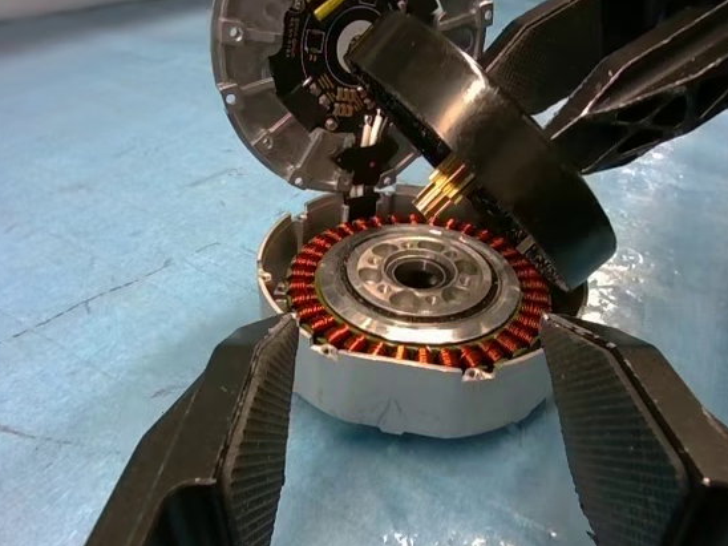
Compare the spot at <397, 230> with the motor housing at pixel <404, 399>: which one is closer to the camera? the motor housing at pixel <404, 399>
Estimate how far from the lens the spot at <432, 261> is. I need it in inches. 6.3 in
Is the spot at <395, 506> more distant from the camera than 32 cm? no
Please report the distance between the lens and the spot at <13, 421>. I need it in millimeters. 148 mm
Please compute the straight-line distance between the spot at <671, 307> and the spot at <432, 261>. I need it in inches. 4.0 in
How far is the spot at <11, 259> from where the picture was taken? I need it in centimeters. 21.4 cm
